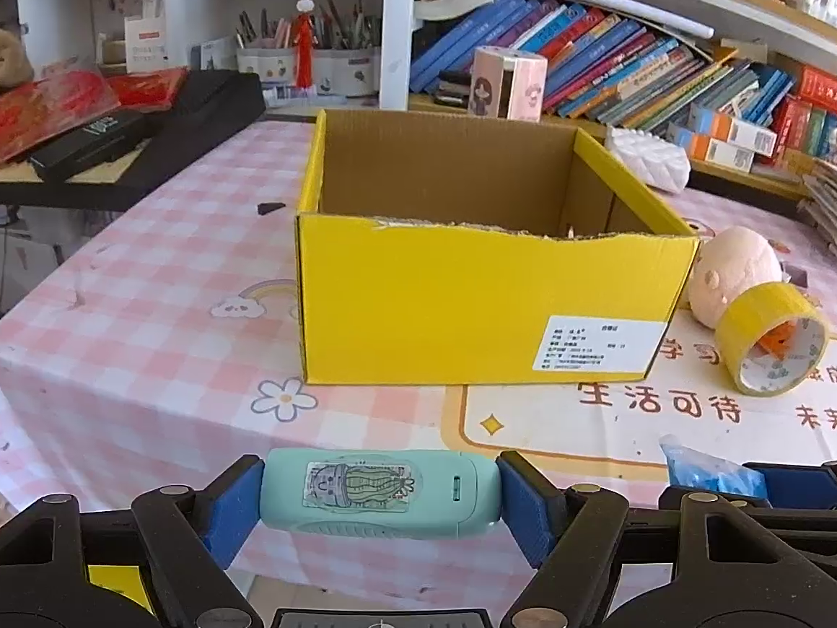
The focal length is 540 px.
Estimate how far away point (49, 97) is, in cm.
71.9
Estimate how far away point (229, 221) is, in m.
0.50
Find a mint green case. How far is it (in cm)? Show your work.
Position in the image: (395, 495)
Opposite edges: (379, 537), (380, 451)
Apparent size = √((380 - 379)² + (537 - 451)²) = 86 px
Real size ≈ 2.2 cm
Depth = focal length · real size / apparent size = 540 · 2.2 / 86 = 13.8 cm
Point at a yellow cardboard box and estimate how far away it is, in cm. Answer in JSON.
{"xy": [455, 250], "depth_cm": 27.4}
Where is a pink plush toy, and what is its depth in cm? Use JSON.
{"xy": [736, 260], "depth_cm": 37.5}
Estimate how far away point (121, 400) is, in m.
0.32
